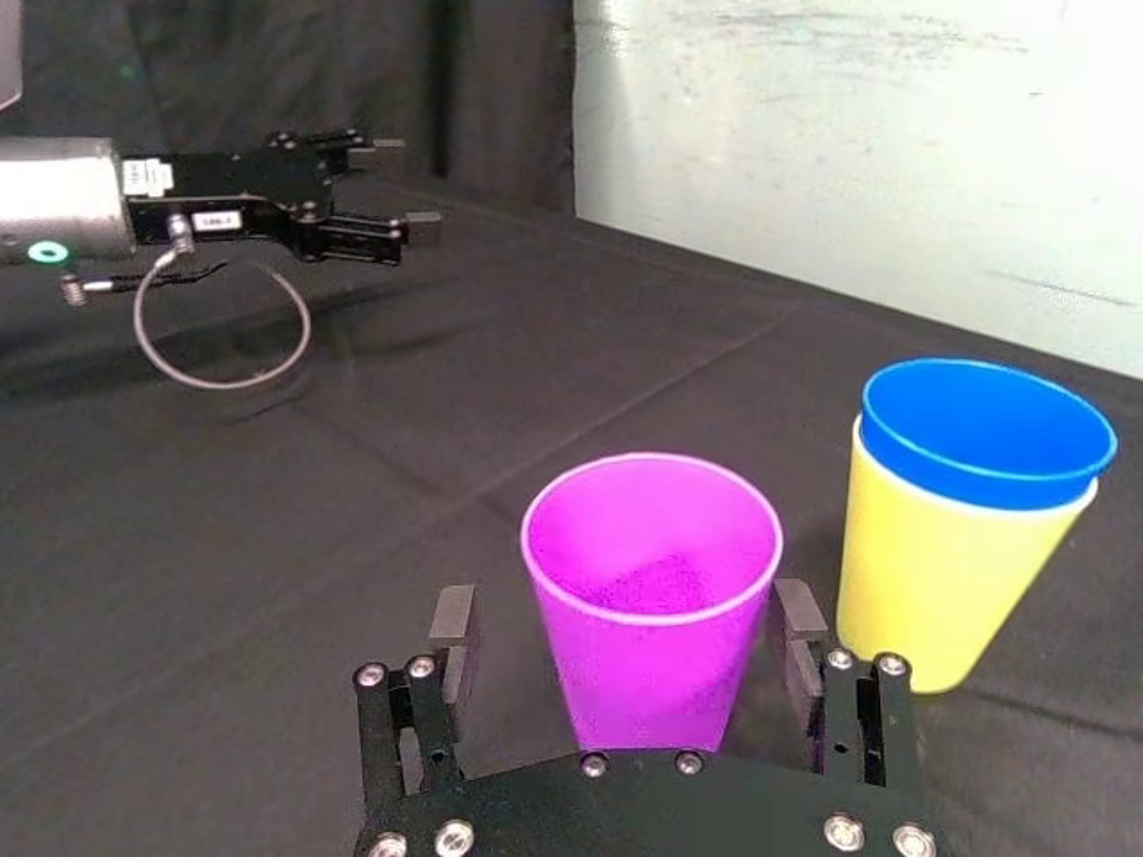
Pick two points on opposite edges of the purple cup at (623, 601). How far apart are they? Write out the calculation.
Physical size ≈ 5.4 cm
Edge pixels: (538, 601), (765, 601)
Size in the image = 765 - 538 = 227 px
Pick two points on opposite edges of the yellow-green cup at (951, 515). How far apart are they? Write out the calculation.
Physical size ≈ 5.9 cm
Edge pixels: (852, 453), (1040, 571)
Size in the image = sqrt((1040 - 852)^2 + (571 - 453)^2) = 222 px
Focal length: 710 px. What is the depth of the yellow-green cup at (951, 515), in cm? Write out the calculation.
Distance = focal length * physical size / size in the image = 710 * 5.9 / 222 = 18.9 cm
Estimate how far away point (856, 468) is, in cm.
20.5
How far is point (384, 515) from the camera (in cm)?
30.8
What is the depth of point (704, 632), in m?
0.15
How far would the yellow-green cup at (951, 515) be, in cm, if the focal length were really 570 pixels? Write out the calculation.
Distance = focal length * physical size / size in the image = 570 * 5.9 / 222 = 15.1 cm
